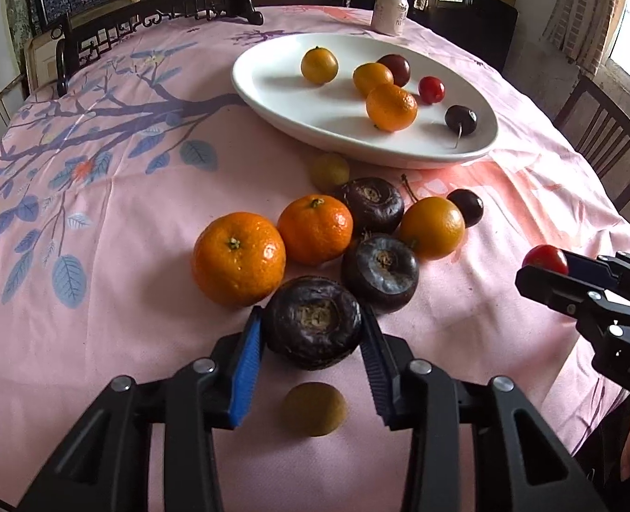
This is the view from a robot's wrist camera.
camera distance the kumquat at pixel (432, 227) minus the small brownish longan at pixel (314, 408) = 4.2cm
camera distance the spot at (343, 3) minus the spot at (226, 49) = 54.3cm
camera distance the cherry at pixel (466, 206) minus the spot at (196, 308) = 2.4cm
camera distance the spot at (529, 93) minus the spot at (168, 353) = 91.1cm
